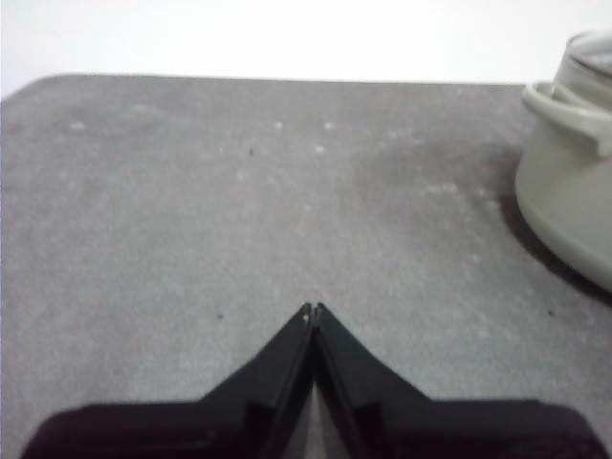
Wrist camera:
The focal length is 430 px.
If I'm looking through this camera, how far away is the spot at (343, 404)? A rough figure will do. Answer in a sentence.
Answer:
Seen from the camera, the spot at (343, 404) lies at a depth of 3in.
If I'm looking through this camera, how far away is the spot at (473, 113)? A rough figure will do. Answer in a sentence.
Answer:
Seen from the camera, the spot at (473, 113) lies at a depth of 24in.
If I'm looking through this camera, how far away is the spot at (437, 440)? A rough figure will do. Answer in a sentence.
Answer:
Seen from the camera, the spot at (437, 440) lies at a depth of 2in.
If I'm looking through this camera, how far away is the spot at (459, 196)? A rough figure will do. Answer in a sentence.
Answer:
Seen from the camera, the spot at (459, 196) lies at a depth of 16in.
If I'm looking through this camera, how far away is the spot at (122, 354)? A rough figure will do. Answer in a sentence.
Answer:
Seen from the camera, the spot at (122, 354) lies at a depth of 10in.
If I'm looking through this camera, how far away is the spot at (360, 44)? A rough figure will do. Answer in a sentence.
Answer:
Seen from the camera, the spot at (360, 44) lies at a depth of 27in.
